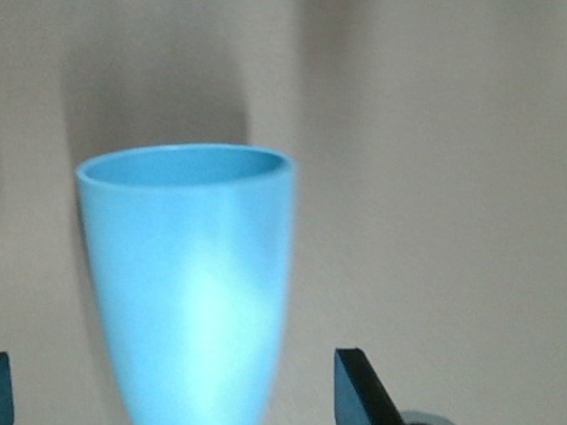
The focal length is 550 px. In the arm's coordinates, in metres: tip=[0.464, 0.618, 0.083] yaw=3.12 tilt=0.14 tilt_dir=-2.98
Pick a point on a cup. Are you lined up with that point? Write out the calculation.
Cup: at (184, 293)
Where the gripper would land: (167, 324)
Offset right in the image ≈ 0.007 m
Offset up in the image ≈ 0.012 m
Image right, in the arm's axes = (cos(yaw), sin(yaw)) = (cos(3.12), sin(3.12)) = (-1.000, 0.022)
Image up, in the arm's axes = (-sin(yaw), cos(yaw)) = (-0.022, -1.000)
Move = offset right × image right + offset up × image up = 0.007 × (-1.000, 0.022) + 0.012 × (-0.022, -1.000) = (-0.007, -0.012) m
Goal = tip + move = (0.464, 0.618) + (-0.007, -0.012) = (0.457, 0.606) m
Length of the move = √((-0.007)² + (-0.012)²) = 0.014 m
Lined up (within 0.02 m)? 0.014 < 0.02, so yes
